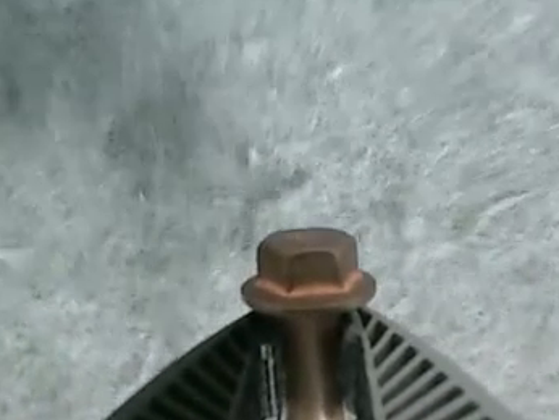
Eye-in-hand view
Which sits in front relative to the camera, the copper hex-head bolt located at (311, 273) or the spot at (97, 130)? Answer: the copper hex-head bolt located at (311, 273)
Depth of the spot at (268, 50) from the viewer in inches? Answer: approx. 7.0 in
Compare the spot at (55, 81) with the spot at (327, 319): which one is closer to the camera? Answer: the spot at (327, 319)
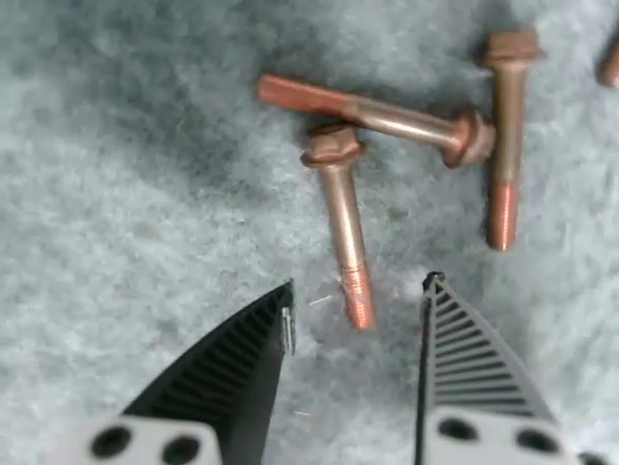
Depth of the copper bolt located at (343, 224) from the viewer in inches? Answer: approx. 5.6 in
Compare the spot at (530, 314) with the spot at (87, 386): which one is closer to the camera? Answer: the spot at (87, 386)
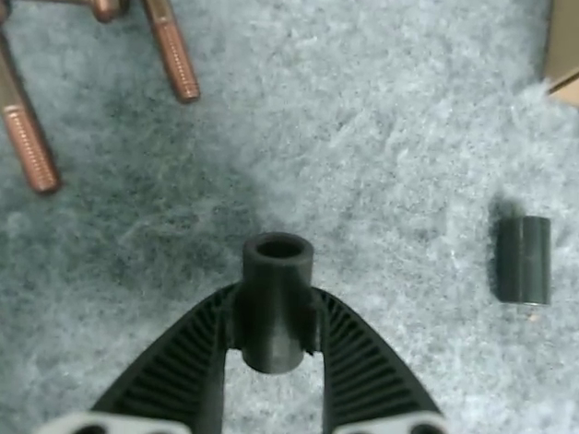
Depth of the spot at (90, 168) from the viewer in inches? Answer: approx. 5.9 in
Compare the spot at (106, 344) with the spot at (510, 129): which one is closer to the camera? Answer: the spot at (106, 344)
